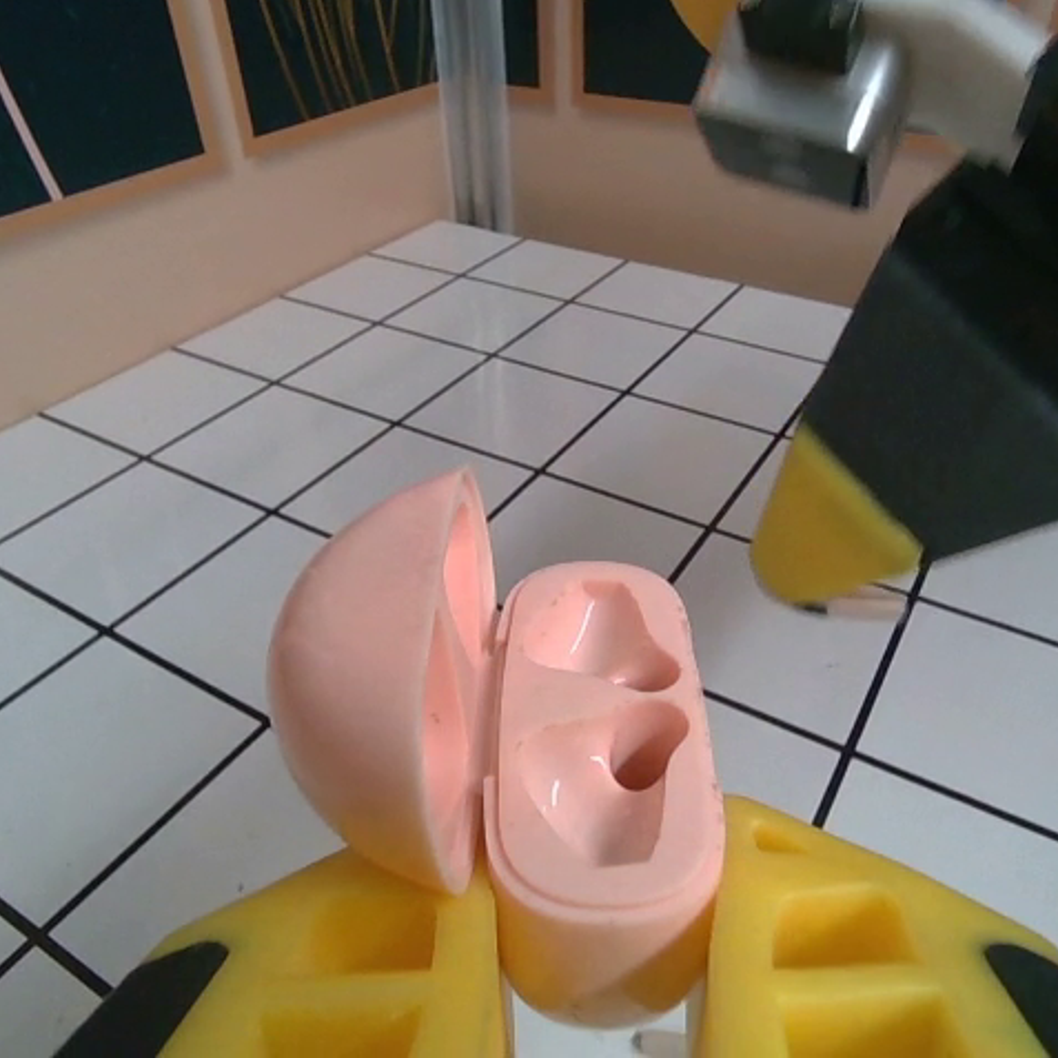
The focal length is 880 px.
The range from the camera to the pale pink charging case at x=553, y=726 is 7.9cm.
Side to side, the width of the pale pink charging case at x=553, y=726 is about 4.3cm.
The lid at x=382, y=646 has a depth from the camera of 6.7cm.
